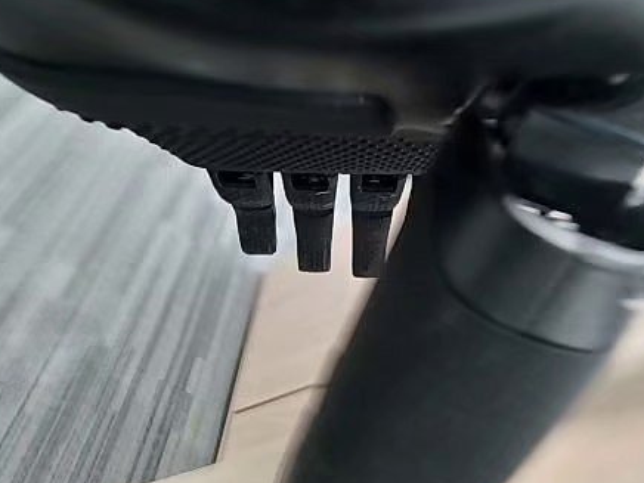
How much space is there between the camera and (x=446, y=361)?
62 mm

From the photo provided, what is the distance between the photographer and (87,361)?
79.4 centimetres

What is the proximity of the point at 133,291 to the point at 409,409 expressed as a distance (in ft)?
3.023

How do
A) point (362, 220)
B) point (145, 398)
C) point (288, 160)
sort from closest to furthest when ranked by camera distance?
point (288, 160) → point (362, 220) → point (145, 398)

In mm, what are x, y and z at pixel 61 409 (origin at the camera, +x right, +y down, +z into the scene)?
(-409, 266, 734)

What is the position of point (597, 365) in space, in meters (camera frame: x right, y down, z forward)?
(0.038, 0.017, 0.059)

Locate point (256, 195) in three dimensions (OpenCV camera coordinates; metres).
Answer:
(-0.020, -0.014, 0.140)

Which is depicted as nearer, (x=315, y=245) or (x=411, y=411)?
(x=411, y=411)

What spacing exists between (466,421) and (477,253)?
0.026m

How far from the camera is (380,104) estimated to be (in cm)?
6.2

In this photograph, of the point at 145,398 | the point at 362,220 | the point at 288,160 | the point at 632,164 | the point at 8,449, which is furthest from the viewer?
the point at 145,398

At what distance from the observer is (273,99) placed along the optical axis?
0.206 feet

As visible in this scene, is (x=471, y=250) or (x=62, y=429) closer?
(x=471, y=250)

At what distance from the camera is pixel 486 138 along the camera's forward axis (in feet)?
0.195

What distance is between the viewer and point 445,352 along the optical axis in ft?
0.203

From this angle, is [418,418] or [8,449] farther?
[8,449]

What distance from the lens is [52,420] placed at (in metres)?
0.718

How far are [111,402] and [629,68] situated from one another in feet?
2.924

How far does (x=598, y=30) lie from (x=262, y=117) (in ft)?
0.142

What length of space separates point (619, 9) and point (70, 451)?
0.866 metres

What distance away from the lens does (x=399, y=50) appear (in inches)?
2.11

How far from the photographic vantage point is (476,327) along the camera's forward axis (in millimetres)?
58

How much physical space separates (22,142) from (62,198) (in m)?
0.119
